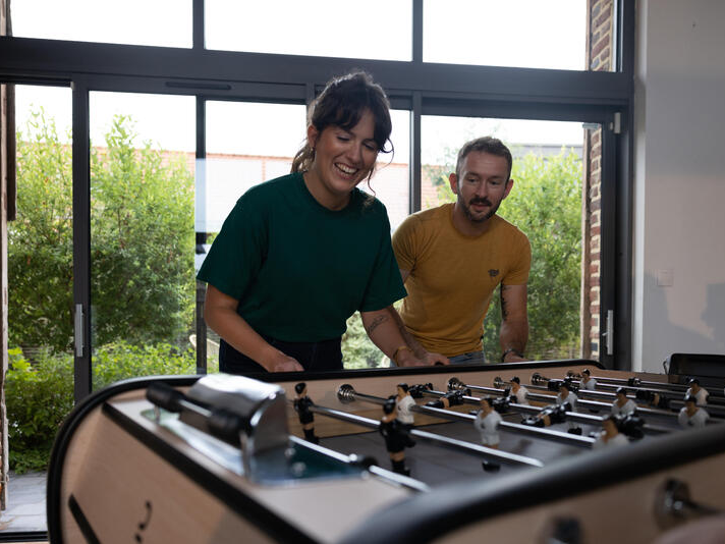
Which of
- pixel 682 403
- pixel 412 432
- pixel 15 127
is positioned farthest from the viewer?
pixel 15 127

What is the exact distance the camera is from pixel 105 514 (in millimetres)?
1040

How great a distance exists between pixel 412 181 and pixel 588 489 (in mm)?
3029

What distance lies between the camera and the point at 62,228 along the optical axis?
4510 mm

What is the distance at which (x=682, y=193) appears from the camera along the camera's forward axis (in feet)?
11.8

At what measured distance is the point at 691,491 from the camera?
715 millimetres

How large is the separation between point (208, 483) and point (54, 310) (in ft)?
14.2

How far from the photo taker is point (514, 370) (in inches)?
73.7

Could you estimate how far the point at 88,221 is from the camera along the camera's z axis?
3.26m

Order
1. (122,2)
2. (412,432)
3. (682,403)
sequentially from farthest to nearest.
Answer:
(122,2), (682,403), (412,432)

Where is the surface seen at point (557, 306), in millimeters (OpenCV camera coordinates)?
(1152, 201, 3789)

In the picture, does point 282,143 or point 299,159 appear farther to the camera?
point 282,143

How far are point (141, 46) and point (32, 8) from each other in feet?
2.14

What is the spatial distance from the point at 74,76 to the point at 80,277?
100cm

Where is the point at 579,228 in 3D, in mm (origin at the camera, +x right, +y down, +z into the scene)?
(1299, -259, 3831)

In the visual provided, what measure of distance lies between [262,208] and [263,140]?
1719 mm

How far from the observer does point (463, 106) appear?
3.66 metres

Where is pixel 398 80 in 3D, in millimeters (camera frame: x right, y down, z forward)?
(197, -1037, 3501)

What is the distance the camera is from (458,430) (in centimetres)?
145

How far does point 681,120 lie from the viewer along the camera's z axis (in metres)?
3.63

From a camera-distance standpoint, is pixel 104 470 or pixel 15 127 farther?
pixel 15 127

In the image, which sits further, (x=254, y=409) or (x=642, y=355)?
(x=642, y=355)

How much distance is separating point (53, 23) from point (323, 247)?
7.81 feet
